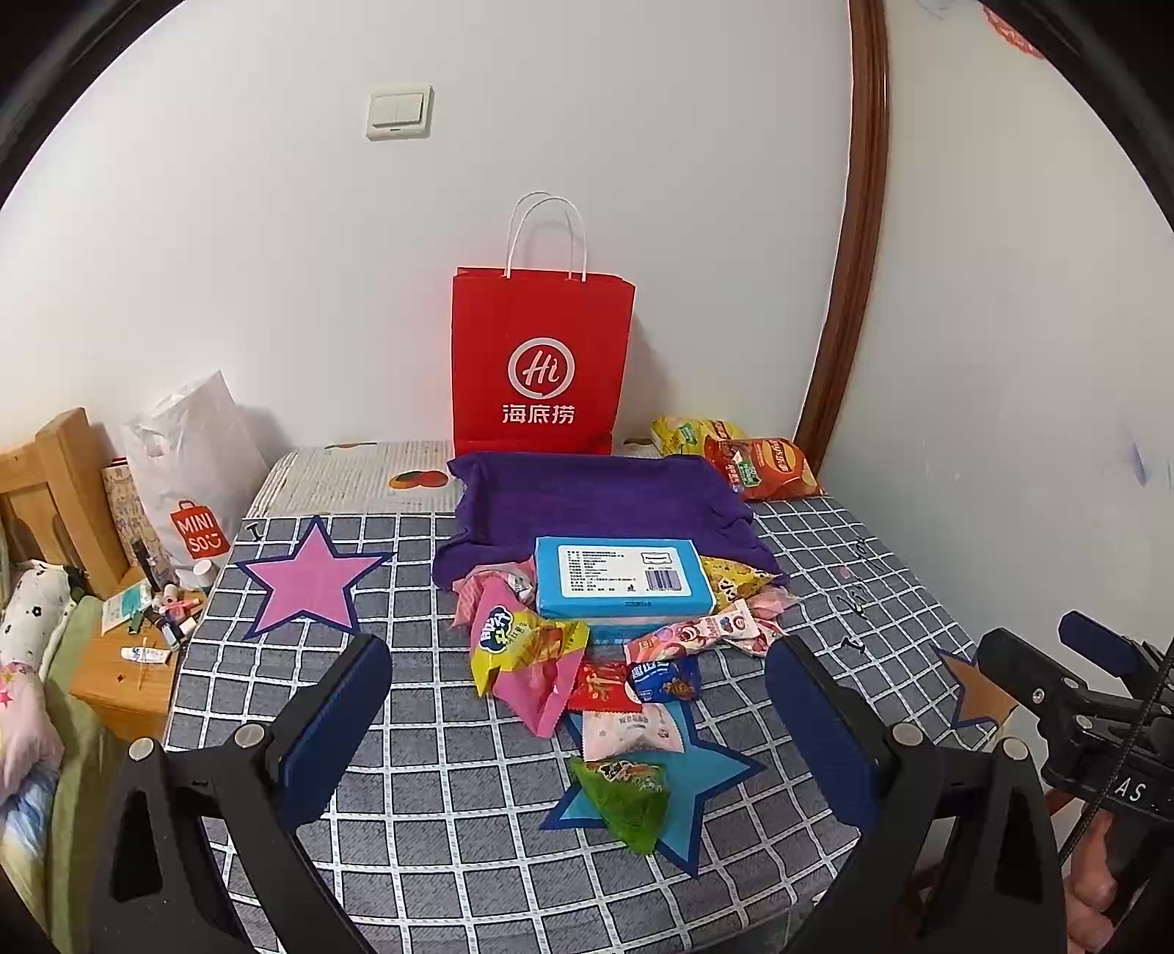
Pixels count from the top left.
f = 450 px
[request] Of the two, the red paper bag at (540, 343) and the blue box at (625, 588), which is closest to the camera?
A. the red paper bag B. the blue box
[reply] B. the blue box
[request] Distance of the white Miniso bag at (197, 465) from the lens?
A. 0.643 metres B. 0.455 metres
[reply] B. 0.455 metres
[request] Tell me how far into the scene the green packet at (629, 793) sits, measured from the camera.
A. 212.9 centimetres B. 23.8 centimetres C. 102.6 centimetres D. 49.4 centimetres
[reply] B. 23.8 centimetres
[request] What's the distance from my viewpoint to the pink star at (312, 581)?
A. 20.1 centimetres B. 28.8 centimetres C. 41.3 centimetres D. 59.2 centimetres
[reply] C. 41.3 centimetres
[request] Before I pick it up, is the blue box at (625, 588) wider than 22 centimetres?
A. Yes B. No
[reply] B. No
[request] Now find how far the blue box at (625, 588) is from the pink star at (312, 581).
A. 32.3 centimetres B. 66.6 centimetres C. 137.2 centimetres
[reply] A. 32.3 centimetres
